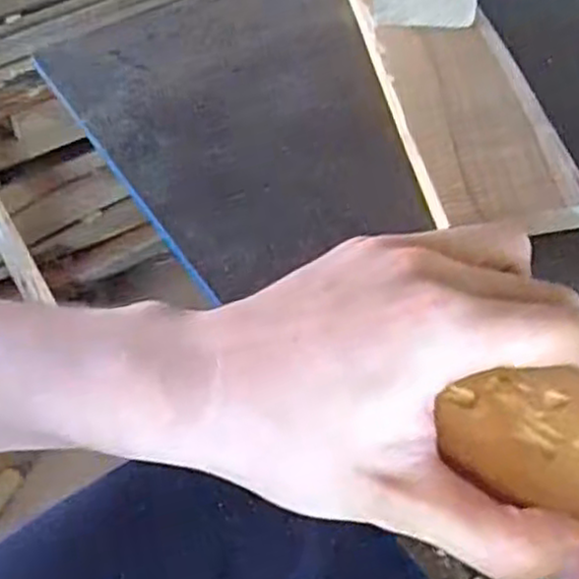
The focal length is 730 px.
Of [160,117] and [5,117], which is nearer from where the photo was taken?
[160,117]

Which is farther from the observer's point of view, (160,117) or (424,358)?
(160,117)

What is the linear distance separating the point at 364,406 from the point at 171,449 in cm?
6.2

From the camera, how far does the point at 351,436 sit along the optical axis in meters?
0.210

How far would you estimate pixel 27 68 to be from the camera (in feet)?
3.938

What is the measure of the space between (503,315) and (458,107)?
201 millimetres

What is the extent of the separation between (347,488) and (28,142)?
3.751ft

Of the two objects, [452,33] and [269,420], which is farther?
[452,33]

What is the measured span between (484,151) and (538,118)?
0.035 meters

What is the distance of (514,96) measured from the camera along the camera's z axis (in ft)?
1.230

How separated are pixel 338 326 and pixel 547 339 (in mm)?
59

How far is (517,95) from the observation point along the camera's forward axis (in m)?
0.376

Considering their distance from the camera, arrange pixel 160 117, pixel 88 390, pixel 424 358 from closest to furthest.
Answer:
pixel 424 358
pixel 88 390
pixel 160 117

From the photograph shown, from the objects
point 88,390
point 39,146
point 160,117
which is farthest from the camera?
point 39,146

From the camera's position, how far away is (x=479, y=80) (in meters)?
0.389

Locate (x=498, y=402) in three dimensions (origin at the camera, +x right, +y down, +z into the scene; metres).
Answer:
(0.064, 0.034, 0.228)

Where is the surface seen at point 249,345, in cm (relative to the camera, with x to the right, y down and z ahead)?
(-1.2, 1.7, 22.3)

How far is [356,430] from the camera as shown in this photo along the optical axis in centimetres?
20.9

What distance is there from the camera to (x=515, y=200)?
1.091 ft

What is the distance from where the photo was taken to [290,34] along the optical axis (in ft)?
1.577

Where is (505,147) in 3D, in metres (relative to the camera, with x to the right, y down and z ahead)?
(0.104, -0.069, 0.356)

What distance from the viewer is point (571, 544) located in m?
0.198

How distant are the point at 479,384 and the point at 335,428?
5.3cm
